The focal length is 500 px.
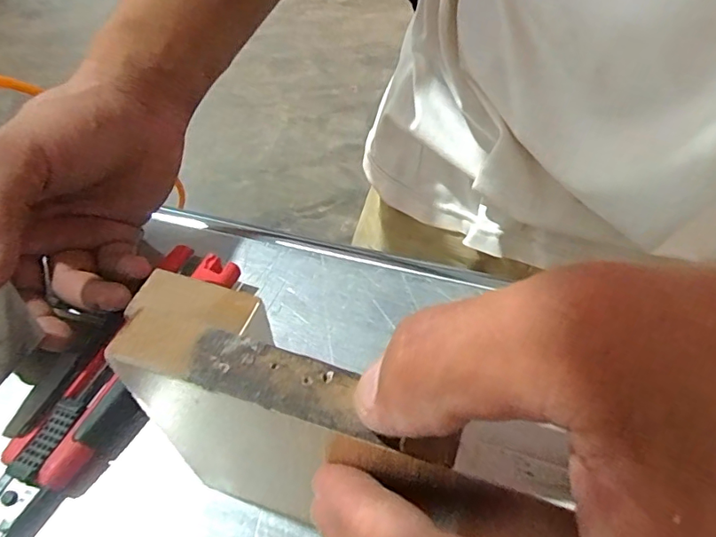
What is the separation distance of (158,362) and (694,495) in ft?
0.354

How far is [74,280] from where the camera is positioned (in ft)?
0.813

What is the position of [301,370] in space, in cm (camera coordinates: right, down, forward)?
(-1.3, 2.4, 11.9)

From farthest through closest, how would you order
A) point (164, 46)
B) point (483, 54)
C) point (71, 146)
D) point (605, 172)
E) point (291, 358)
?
point (483, 54), point (605, 172), point (164, 46), point (71, 146), point (291, 358)

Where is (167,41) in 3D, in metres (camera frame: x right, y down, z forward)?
(-0.097, -0.115, 0.256)

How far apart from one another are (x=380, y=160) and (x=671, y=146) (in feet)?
0.781

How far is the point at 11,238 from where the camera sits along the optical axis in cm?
19.8

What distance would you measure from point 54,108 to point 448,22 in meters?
0.233

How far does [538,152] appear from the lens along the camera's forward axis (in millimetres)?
318

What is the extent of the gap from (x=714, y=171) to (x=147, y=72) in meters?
0.277

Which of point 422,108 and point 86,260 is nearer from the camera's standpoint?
point 86,260

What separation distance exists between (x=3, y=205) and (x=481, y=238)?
1.001 feet

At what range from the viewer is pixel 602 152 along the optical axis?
0.279 metres

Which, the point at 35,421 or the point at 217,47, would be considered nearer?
the point at 35,421

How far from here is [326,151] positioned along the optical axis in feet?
5.915

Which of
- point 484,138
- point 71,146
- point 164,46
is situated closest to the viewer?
point 71,146

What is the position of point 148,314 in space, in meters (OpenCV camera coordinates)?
(-0.054, 0.012, 0.130)

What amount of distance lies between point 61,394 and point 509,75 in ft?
0.957

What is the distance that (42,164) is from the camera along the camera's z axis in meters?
0.208

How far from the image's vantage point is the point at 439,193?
16.34 inches

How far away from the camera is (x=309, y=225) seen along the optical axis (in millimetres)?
1566

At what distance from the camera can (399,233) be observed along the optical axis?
1.486 ft

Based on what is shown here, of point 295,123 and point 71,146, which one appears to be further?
point 295,123
